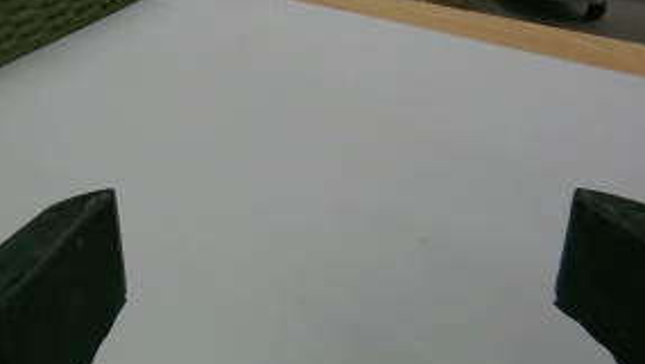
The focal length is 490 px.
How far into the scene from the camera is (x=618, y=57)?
1.371 ft

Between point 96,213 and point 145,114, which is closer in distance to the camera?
point 96,213

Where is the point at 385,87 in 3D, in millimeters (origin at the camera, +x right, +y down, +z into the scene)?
(47, -72, 374)

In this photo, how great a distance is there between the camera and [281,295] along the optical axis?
242 millimetres

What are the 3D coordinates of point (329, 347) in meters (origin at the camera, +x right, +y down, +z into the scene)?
(0.003, 0.074, 0.221)

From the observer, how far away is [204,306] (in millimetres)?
239

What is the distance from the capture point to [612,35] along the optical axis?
1.623 m

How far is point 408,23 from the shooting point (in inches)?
18.72

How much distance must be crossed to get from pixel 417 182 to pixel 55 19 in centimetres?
38.5

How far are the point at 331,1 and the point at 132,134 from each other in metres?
0.276

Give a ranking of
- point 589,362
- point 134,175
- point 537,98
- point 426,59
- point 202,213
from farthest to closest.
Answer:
point 426,59
point 537,98
point 134,175
point 202,213
point 589,362

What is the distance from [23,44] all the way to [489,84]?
1.352ft

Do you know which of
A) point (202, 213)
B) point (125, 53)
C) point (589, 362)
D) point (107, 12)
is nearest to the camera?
point (589, 362)

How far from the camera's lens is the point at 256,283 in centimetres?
24.8

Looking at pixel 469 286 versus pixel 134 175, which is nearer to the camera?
pixel 469 286

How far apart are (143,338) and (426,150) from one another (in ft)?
0.656

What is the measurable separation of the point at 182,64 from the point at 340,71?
13.7 centimetres

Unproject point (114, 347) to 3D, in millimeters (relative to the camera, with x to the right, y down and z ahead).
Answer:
(-97, 77, 224)

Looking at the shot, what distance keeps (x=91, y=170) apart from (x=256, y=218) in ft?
0.409

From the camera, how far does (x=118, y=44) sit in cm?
45.3

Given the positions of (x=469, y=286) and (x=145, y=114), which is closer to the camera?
(x=469, y=286)

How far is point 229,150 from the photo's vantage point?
32.8 cm

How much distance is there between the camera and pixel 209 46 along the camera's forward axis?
0.438 meters
